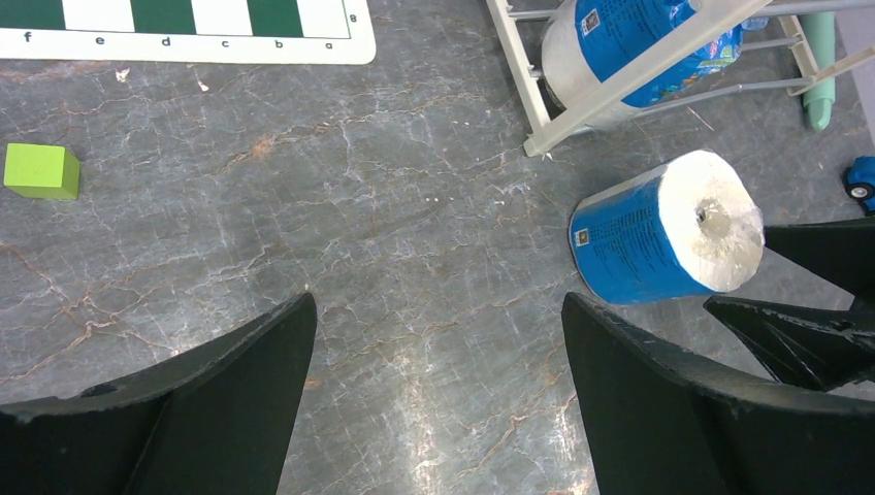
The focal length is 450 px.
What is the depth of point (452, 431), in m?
0.328
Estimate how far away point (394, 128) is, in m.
0.359
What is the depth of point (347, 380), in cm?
30.8
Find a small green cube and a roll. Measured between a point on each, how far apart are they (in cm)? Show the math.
Small green cube: at (40, 175), depth: about 24.4 cm
Roll: at (667, 231), depth: about 30.9 cm
Gap across the image: about 37.8 cm
Depth gap = 30.9 - 24.4 = 6.5 cm
Distance = sqrt(gap across the image^2 + depth gap^2) = sqrt(37.8^2 + 6.5^2) = 38.4 cm
